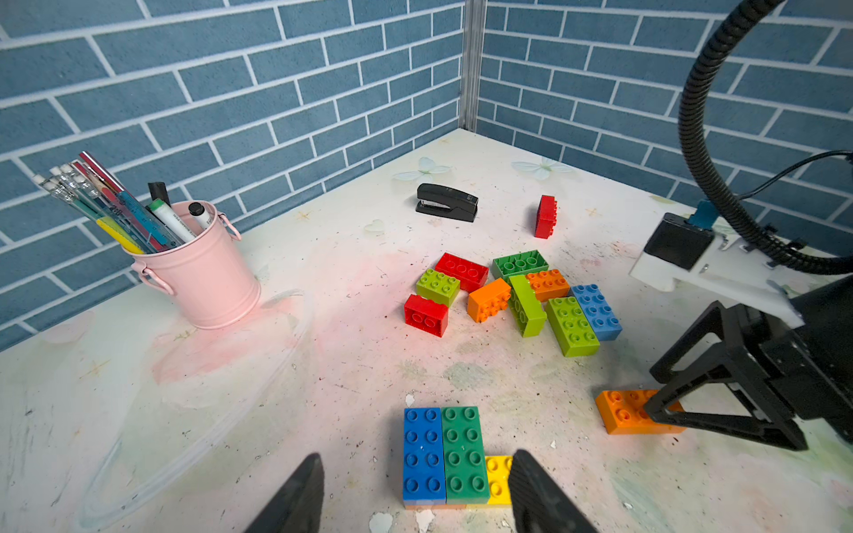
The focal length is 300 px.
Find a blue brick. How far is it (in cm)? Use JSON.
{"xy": [149, 47], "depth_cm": 35.5}
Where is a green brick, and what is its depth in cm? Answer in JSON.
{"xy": [466, 478], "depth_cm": 22.4}
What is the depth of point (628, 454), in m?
0.26
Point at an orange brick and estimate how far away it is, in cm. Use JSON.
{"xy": [626, 419], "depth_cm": 26.3}
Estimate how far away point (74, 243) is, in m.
0.40
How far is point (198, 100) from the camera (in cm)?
40.7
